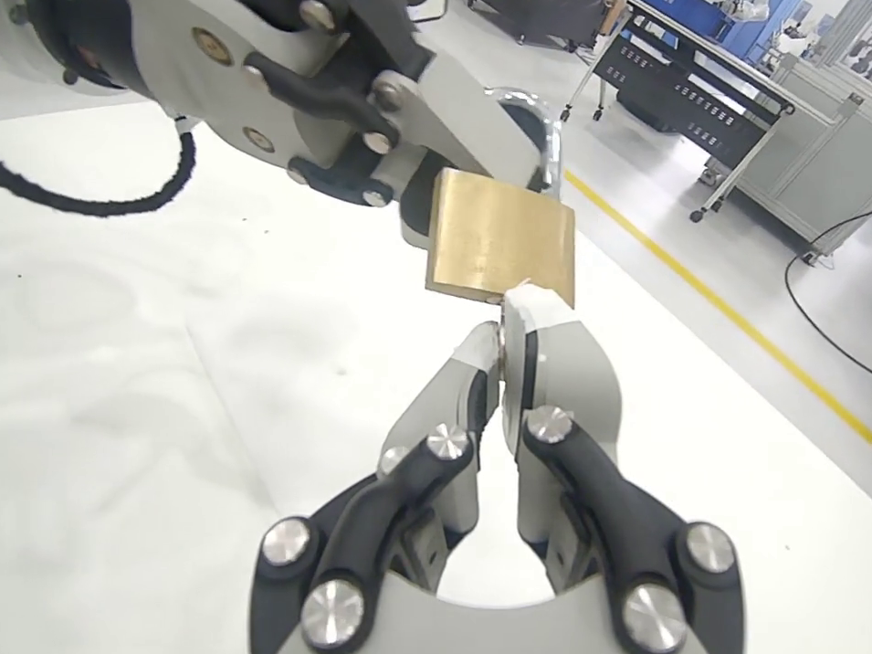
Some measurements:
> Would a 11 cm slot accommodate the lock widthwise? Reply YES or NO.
YES
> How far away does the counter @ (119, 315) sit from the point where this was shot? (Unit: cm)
28.5 cm
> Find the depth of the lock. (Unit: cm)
12.8 cm
